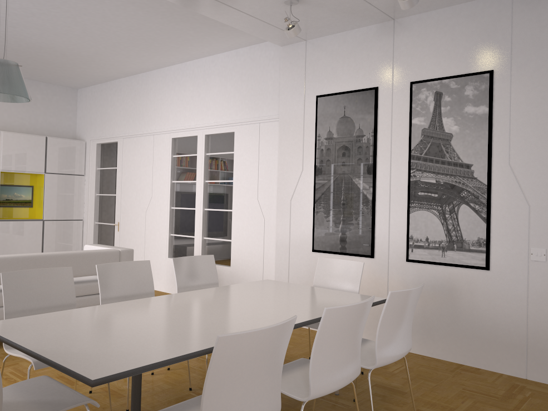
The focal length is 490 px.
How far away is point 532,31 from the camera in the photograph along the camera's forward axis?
13.6 feet

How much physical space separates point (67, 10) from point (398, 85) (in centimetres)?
372

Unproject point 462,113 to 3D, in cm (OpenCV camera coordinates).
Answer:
(173, -84, 451)

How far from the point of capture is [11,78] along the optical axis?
13.4ft

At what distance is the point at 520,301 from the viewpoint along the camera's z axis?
420cm

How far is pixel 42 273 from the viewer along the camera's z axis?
3395 millimetres

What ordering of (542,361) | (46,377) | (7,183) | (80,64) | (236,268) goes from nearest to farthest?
1. (46,377)
2. (542,361)
3. (236,268)
4. (80,64)
5. (7,183)

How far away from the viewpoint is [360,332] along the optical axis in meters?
2.72

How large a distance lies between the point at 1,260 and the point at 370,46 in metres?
4.19

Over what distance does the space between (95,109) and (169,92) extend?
7.08 ft

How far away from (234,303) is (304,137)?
280 cm

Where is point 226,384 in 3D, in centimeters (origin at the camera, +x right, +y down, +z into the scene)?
(-18, 70, 194)

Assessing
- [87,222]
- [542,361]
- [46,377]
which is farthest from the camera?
[87,222]

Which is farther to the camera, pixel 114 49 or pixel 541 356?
pixel 114 49

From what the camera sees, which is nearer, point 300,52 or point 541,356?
point 541,356

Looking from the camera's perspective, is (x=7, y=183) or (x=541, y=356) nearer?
(x=541, y=356)

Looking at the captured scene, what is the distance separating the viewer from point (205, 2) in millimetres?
4683

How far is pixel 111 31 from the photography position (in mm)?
6122

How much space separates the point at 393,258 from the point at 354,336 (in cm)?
245

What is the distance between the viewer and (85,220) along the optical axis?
30.1ft

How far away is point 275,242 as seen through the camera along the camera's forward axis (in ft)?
20.3

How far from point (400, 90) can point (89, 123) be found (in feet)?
20.8

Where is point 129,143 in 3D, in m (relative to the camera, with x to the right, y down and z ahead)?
(-2.43, -1.04, 8.29)
